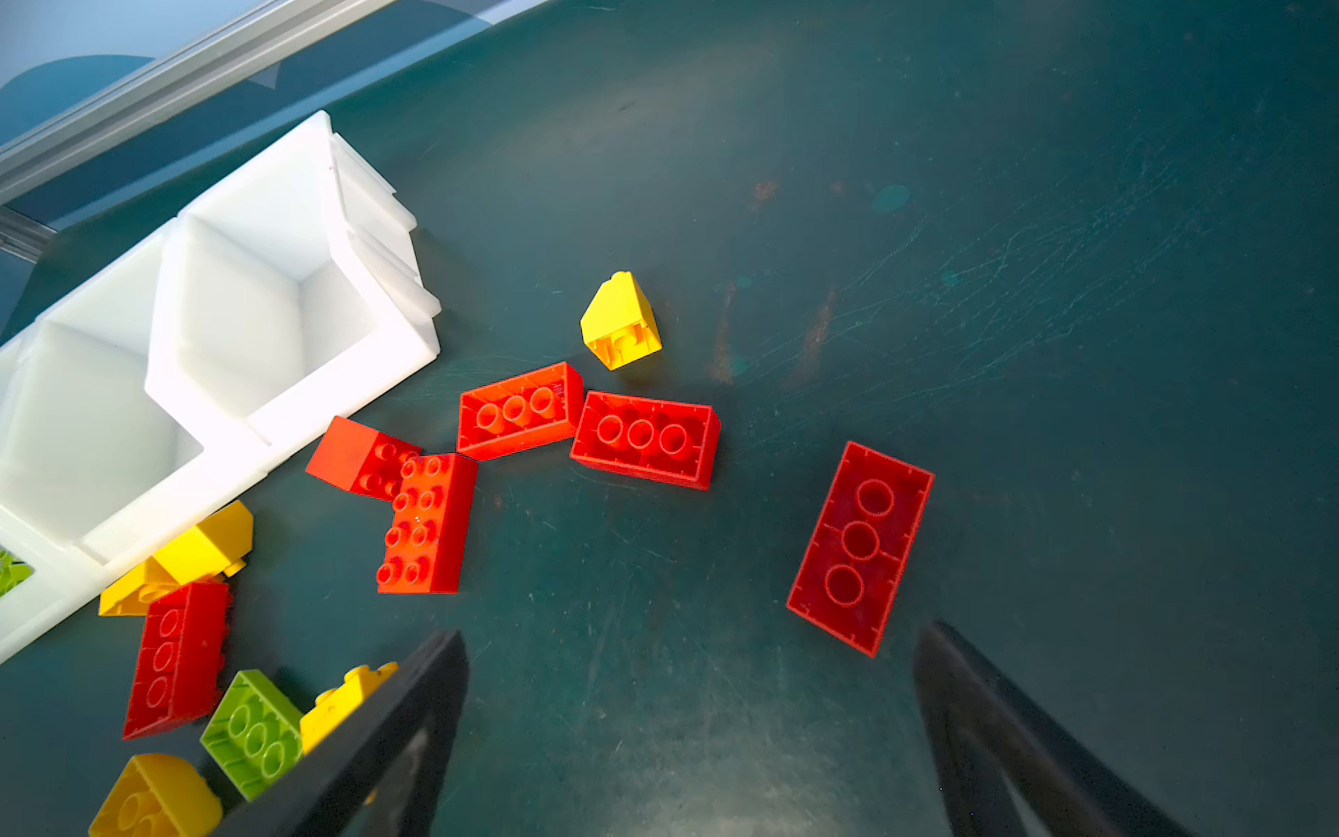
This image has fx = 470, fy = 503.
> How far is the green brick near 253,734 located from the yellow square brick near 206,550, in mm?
104
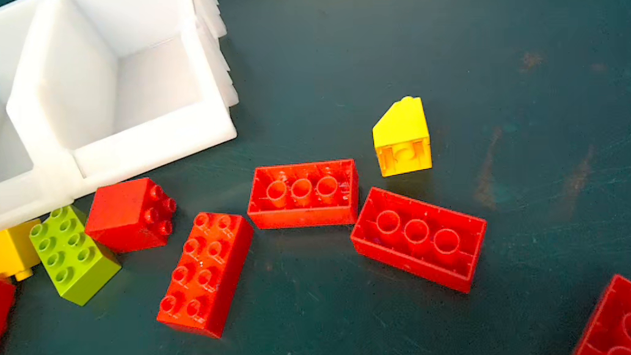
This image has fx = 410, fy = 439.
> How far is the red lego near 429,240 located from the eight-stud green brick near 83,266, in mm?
216
